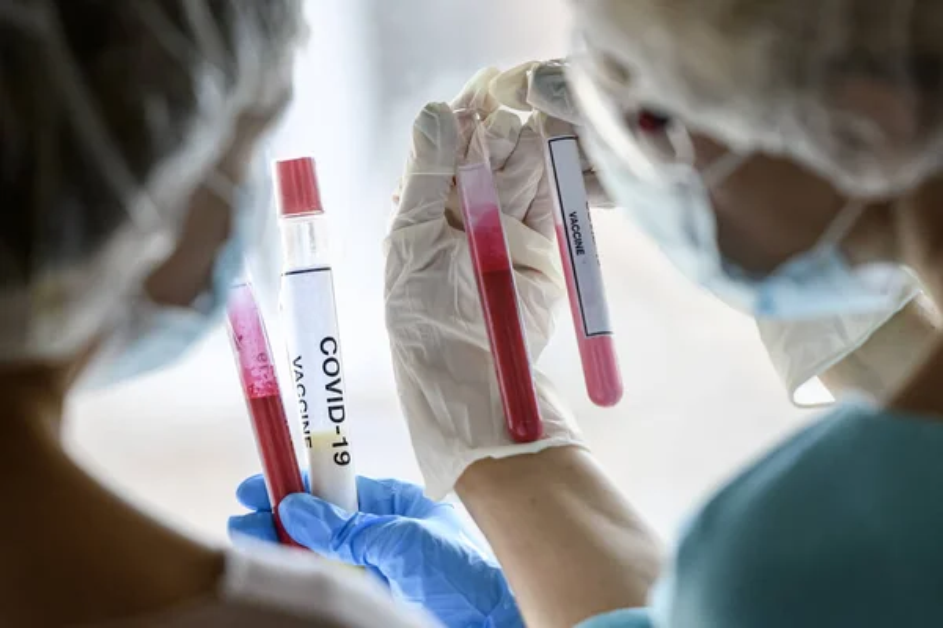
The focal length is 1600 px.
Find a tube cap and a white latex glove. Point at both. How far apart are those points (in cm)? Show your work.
Tube cap: pixel (297, 187), depth: about 59.6 cm
White latex glove: pixel (453, 297), depth: about 64.7 cm
Gap in the image plane: about 7.0 cm
Depth gap = 64.7 - 59.6 = 5.1 cm
Distance = sqrt(gap in the image plane^2 + depth gap^2) = sqrt(7.0^2 + 5.1^2) = 8.7 cm
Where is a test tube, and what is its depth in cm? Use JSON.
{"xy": [313, 333], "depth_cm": 60.9}
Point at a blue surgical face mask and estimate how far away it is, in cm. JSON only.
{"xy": [722, 277], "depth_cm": 51.5}
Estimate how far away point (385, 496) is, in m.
0.659
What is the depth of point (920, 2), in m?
0.439
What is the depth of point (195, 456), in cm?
72.7
